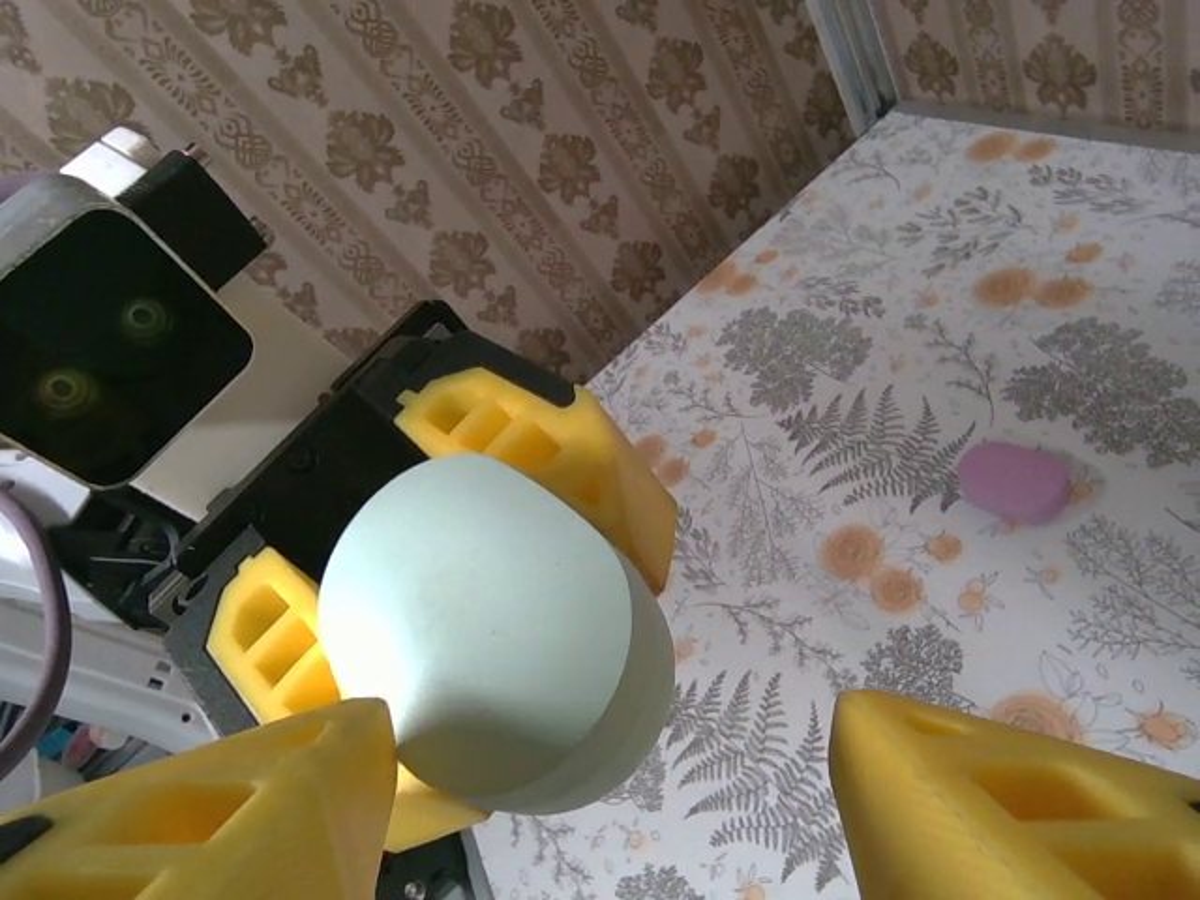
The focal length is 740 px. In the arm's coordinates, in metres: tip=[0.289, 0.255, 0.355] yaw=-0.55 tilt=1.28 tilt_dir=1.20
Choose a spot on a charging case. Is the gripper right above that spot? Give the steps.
Charging case: pixel (495, 640)
Where the gripper would land: (614, 728)
Gap right in the image ≈ -0.010 m
Gap up in the image ≈ 0.009 m
Image right, in the arm's axes = (cos(yaw), sin(yaw)) = (cos(-0.55), sin(-0.55)) = (0.853, -0.523)
Image up, in the arm's axes = (-sin(yaw), cos(yaw)) = (0.523, 0.853)
Move = gap right · image right + gap up · image up = -0.010 · (0.853, -0.523) + 0.009 · (0.523, 0.853) = (-0.004, 0.013) m
Target = tip + move = (0.289, 0.255) + (-0.004, 0.013) = (0.285, 0.268) m
Distance to move = √((-0.004)² + 0.013²) = 0.014 m
Lined up (within 0.02 m)? 0.014 < 0.02, so yes
